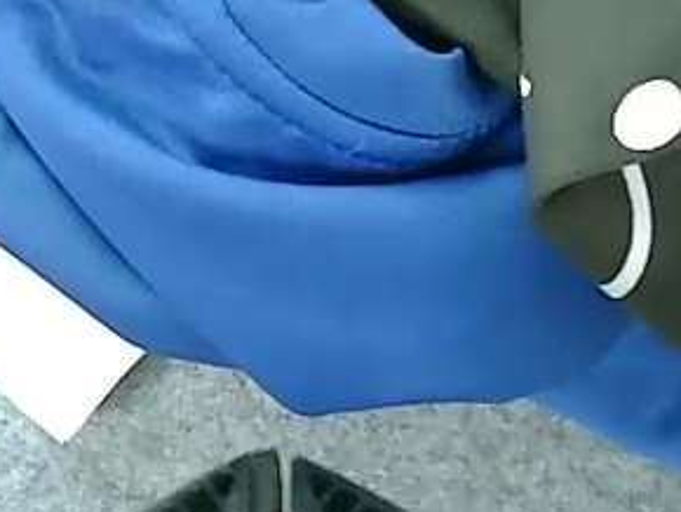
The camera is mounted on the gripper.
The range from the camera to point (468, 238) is 17.4 centimeters.
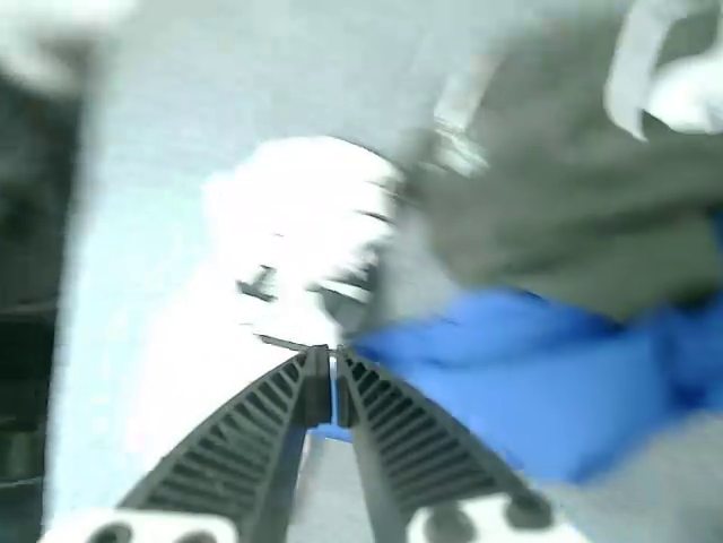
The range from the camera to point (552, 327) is 25.1 centimeters.
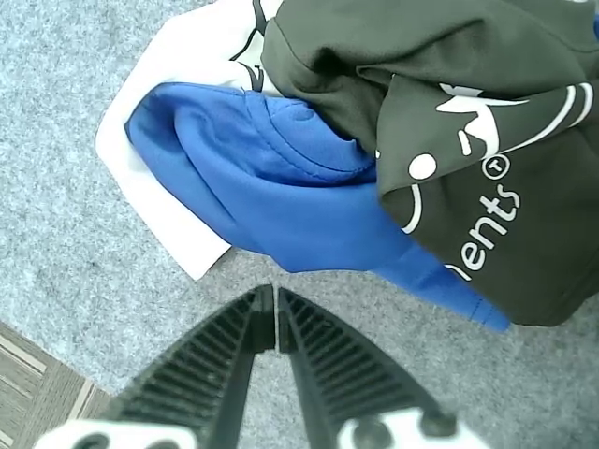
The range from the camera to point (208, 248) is 24.6 centimeters.
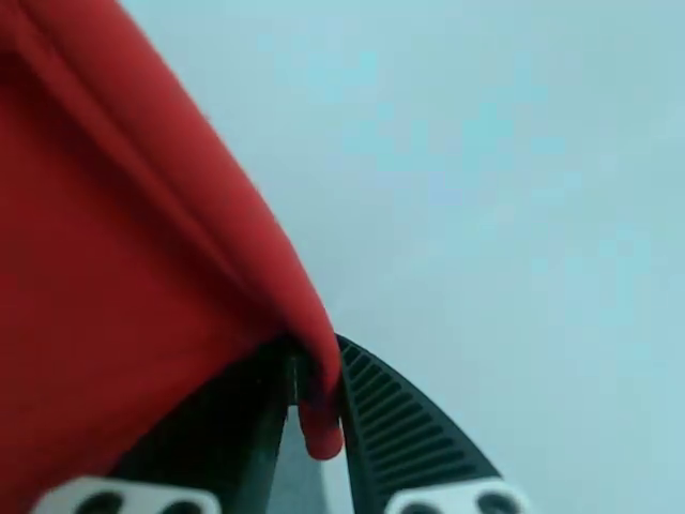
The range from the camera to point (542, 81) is 53.8 centimeters.
